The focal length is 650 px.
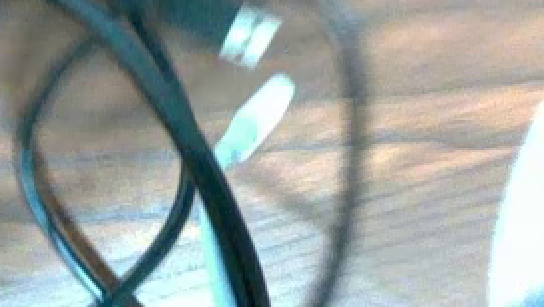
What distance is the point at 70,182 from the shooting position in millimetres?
195

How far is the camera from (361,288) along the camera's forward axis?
8.60 inches

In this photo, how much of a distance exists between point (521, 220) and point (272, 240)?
3.64 inches

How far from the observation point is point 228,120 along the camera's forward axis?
207mm

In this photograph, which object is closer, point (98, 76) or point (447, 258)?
point (98, 76)

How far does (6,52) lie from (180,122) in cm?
5.5

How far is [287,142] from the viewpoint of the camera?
21.2cm

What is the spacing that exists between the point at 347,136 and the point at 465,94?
0.150ft

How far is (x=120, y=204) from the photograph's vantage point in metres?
0.199

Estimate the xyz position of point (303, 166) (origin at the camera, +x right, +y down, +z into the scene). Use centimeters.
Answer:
(1.0, 0.5, 21.3)

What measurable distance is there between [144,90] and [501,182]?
12.8 centimetres

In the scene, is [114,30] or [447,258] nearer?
[114,30]

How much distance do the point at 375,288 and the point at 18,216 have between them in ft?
0.386

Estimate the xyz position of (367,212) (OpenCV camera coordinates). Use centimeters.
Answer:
(3.2, 2.0, 21.9)

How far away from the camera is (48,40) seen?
194 mm

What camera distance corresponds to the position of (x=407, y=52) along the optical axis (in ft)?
0.727

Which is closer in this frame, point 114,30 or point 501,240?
point 114,30

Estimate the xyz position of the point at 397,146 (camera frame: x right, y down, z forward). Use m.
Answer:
(0.042, -0.002, 0.221)

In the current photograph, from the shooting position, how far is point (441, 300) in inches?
8.88

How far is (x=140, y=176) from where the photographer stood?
0.657 feet

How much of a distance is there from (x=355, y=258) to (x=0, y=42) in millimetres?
130
